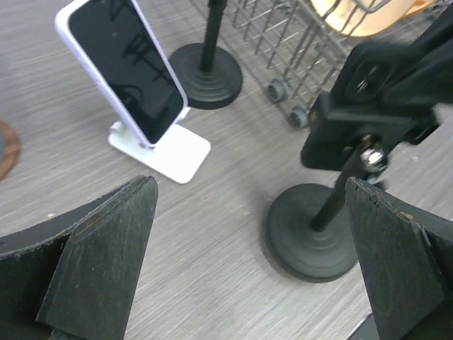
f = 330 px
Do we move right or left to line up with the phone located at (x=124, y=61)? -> left
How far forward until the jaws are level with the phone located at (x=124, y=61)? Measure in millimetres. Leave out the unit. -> 159
